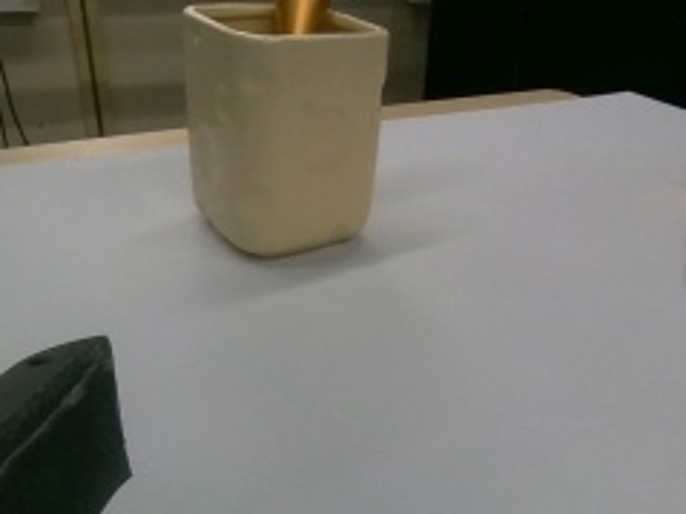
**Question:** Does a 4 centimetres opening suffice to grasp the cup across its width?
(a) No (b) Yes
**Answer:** a

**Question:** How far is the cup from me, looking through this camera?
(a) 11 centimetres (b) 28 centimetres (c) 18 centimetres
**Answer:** b

